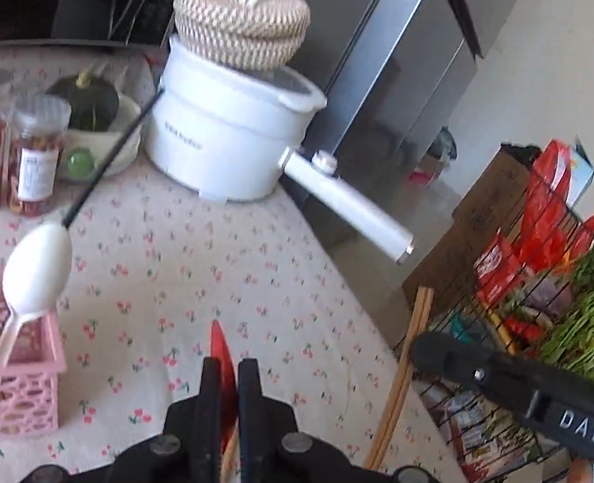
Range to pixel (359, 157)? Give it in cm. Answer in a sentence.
The scene depth at pixel (359, 157) is 78.5 centimeters.
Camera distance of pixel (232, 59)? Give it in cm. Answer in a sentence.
The z-distance from the camera to pixel (232, 59) is 39.7 centimeters.
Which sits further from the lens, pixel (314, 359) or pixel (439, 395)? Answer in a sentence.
For pixel (439, 395) versus pixel (314, 359), the deeper object is pixel (439, 395).
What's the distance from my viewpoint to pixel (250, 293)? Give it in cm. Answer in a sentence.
Measured from the camera, pixel (250, 293) is 41.3 centimeters away.
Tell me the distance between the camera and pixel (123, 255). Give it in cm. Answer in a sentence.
The z-distance from the camera to pixel (123, 255) is 35.6 centimeters.
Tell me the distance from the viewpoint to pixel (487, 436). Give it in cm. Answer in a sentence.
The camera sees pixel (487, 436) at a depth of 40.1 centimeters.
